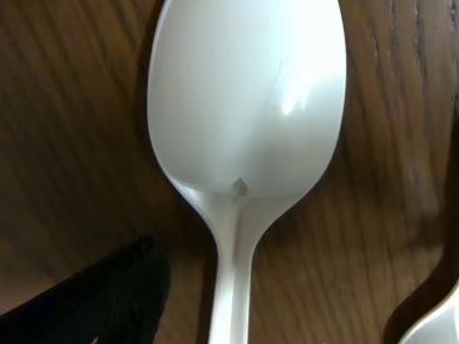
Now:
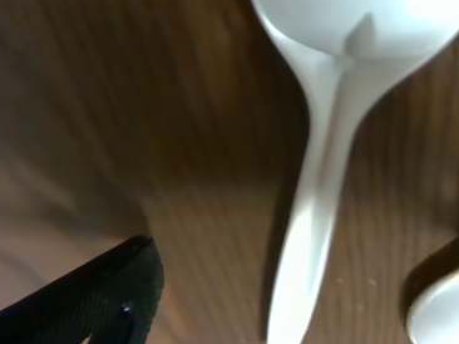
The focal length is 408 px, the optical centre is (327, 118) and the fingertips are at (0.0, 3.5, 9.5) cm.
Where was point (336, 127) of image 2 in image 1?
[239, 248]
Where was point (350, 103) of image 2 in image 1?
[249, 230]
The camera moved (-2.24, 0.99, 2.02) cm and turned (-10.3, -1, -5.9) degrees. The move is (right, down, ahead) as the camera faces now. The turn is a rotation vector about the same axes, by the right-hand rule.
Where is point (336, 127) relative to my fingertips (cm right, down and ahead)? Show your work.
Match in image 1: (239, 248)
Lens distortion: small
Corrected for the turn = (239, 248) rotated by (10.3, 1, 5.9) degrees = (241, 162)
Disparity in x = 241 - 336 = -95 px
Pixels from centre = 241 - 327 = -86 px
Depth = (focal length · move right - pixels from centre · move ahead) / disparity = (408 · (-2.24) - (-86) · 2.02) / (-95) = (-913.92 - (-173.72)) / (-95) = -740.2 / (-95) = 7.8 cm
Right of the camera = (x - centre x) · depth / focal length = (336 - 327) · 7.8 / 408 = 0.2 cm
Down from the camera = (y - centre y) · depth / focal length = (127 - 118) · 7.8 / 408 = 0.2 cm
Offset = (right, down, depth) - fingertips = (0.2, 0.2, 7.8) - (0.0, 3.5, 9.5) = (0.2, -3.3, -1.7) cm
Between the fingers? no
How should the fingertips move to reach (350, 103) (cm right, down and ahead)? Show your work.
Match in image 1: (249, 230)
Lens distortion: small
Corrected for the turn = (249, 230) rotated by (10.3, 1, 5.9) degrees = (252, 146)
Disparity in x = 252 - 350 = -98 px
Pixels from centre = 252 - 327 = -75 px
Depth = (focal length · move right - pixels from centre · move ahead) / disparity = (408 · (-2.24) - (-75) · 2.02) / (-98) = (-913.92 - (-151.5)) / (-98) = -762.42 / (-98) = 7.8 cm
Right of the camera = (x - centre x) · depth / focal length = (350 - 327) · 7.8 / 408 = 0.4 cm
Down from the camera = (y - centre y) · depth / focal length = (103 - 118) · 7.8 / 408 = -0.3 cm
Offset = (right, down, depth) - fingertips = (0.4, -0.3, 7.8) - (0.0, 3.5, 9.5) = (0.4, -3.8, -1.7) cm
Between the fingers? no
